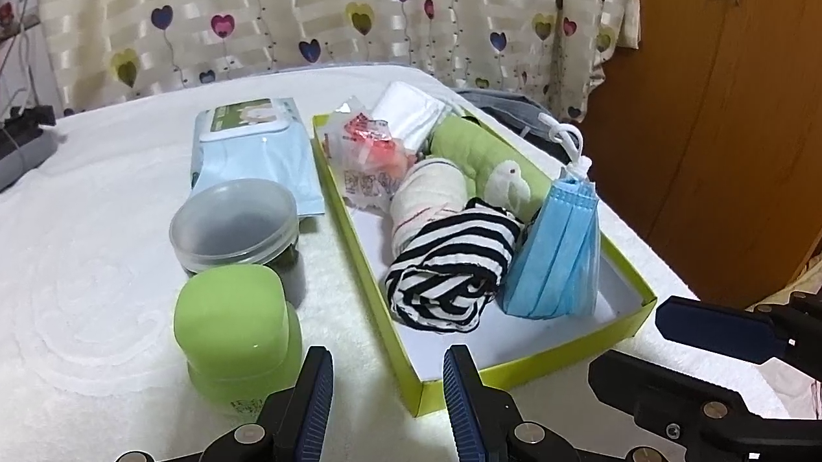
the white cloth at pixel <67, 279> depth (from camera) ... 22.9 centimetres
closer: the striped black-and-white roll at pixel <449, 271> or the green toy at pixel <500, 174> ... the striped black-and-white roll
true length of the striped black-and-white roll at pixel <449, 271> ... 7.7 centimetres
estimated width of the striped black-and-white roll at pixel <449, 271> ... 5.4 centimetres
